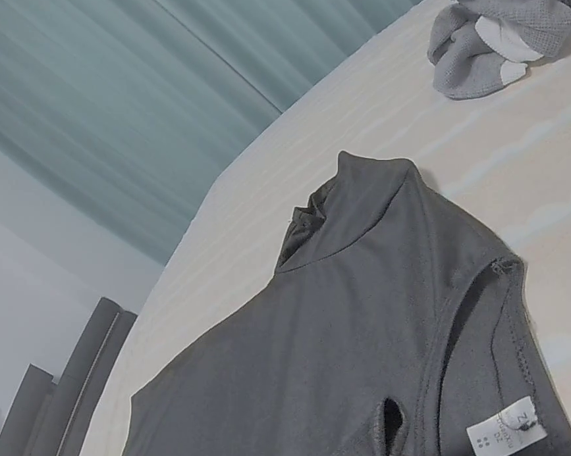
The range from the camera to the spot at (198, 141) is 80.5 inches.
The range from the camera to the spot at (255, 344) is 12.8 inches.
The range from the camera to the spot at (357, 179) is 14.4 inches.
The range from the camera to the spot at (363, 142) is 17.4 inches.
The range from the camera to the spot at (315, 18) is 56.5 inches.
